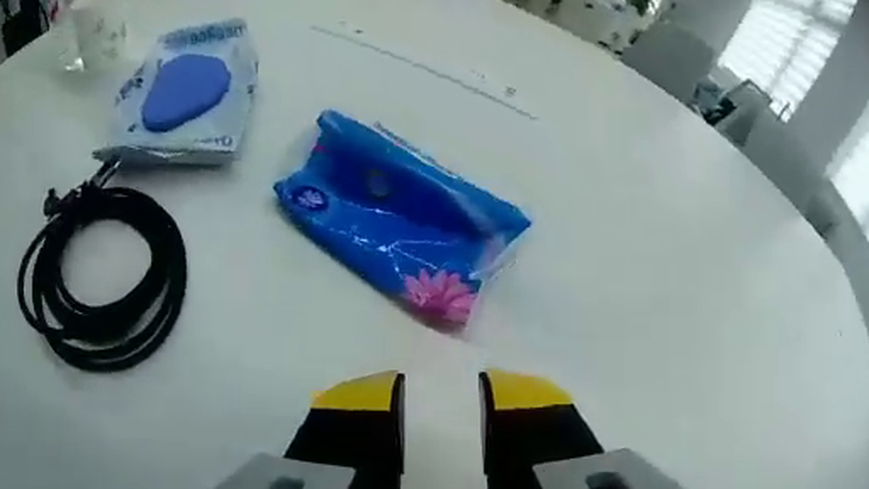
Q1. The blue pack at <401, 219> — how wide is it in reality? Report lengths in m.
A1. approx. 0.072 m

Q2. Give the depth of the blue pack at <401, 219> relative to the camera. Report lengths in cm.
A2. approx. 20.0 cm

